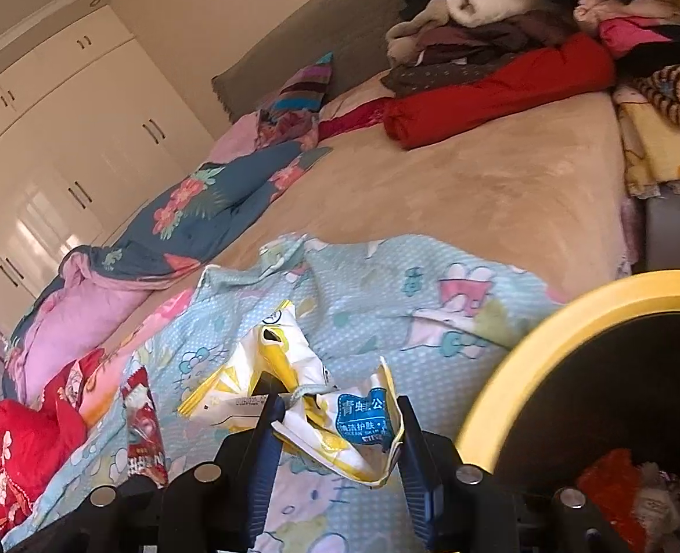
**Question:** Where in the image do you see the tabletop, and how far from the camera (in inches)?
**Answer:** I can't spot any tabletop.

**Question:** Give the pixel coordinates of the yellow-rimmed bin.
**Answer:** [632, 297]

**Question:** Check if the point at [175, 288] is closer to camera than the crumpled yellow-and-white packet seen at [318, 407]. Write 1 for yes and 0 for no.
**Answer:** 0

